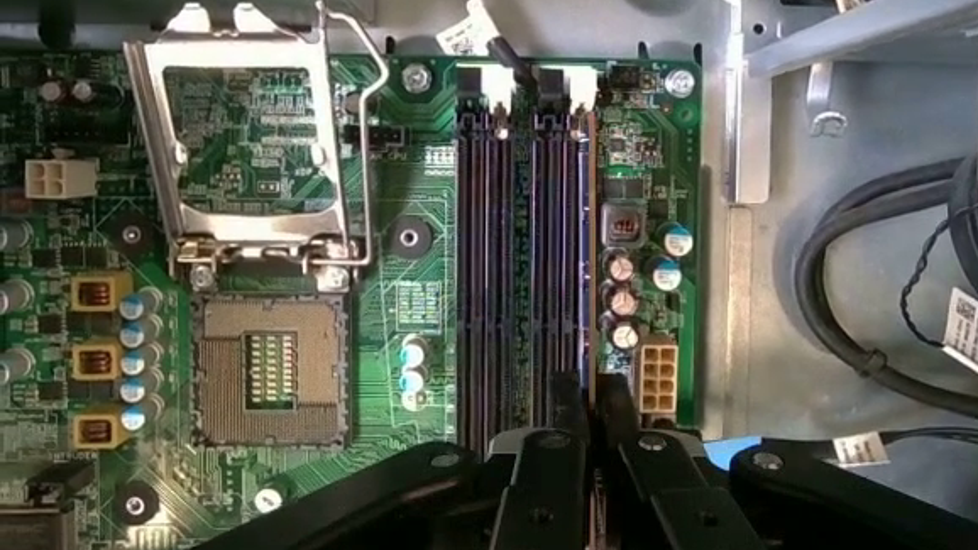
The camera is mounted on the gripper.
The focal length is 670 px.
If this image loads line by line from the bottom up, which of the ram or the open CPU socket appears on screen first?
The open CPU socket.

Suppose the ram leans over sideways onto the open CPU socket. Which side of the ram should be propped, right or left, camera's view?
Left.

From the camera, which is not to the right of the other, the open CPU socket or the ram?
The open CPU socket.

